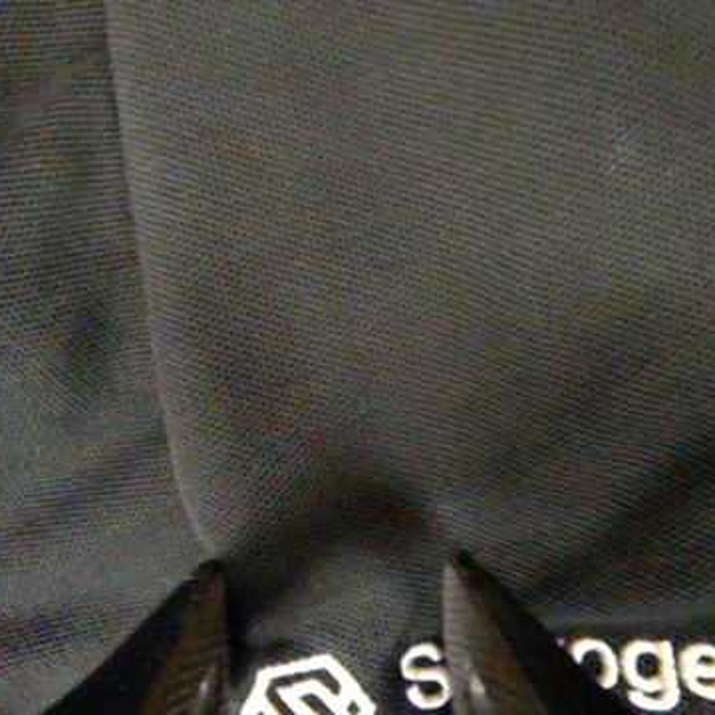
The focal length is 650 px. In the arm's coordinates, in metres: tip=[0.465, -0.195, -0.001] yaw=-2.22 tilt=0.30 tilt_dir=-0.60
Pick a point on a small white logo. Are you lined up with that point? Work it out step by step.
Small white logo: at (302, 686)
Spot straight below the gripper: (350, 592)
Error right in the image ≈ -0.007 m
Error up in the image ≈ -0.013 m
Image right, in the arm's axes = (cos(yaw), sin(yaw)) = (cos(-2.22), sin(-2.22)) = (-0.605, -0.797)
Image up, in the arm's axes = (-sin(yaw), cos(yaw)) = (0.797, -0.605)
Move = error right × image right + error up × image up = -0.007 × (-0.605, -0.797) + (-0.013) × (0.797, -0.605) = (-0.006, 0.013) m
Target = tip + move = (0.465, -0.195) + (-0.006, 0.013) = (0.459, -0.182) m
Distance to move = √((-0.006)² + 0.013²) = 0.014 m
Lined up (within 0.02 m)? 0.014 < 0.02, so yes
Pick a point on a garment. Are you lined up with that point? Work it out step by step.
Garment: at (310, 290)
Spot straight below the gripper: (350, 592)
Error right in the image ≈ -0.005 m
Error up in the image ≈ 0.044 m
Image right, in the arm's axes = (cos(yaw), sin(yaw)) = (cos(-2.22), sin(-2.22)) = (-0.605, -0.797)
Image up, in the arm's axes = (-sin(yaw), cos(yaw)) = (0.797, -0.605)
Move = error right × image right + error up × image up = -0.005 × (-0.605, -0.797) + 0.044 × (0.797, -0.605) = (0.038, -0.023) m
Target = tip + move = (0.465, -0.195) + (0.038, -0.023) = (0.503, -0.218) m
Distance to move = √(0.038² + (-0.023)²) = 0.044 m
Lined up (within 0.02 m)? 0.044 ≥ 0.02, so no
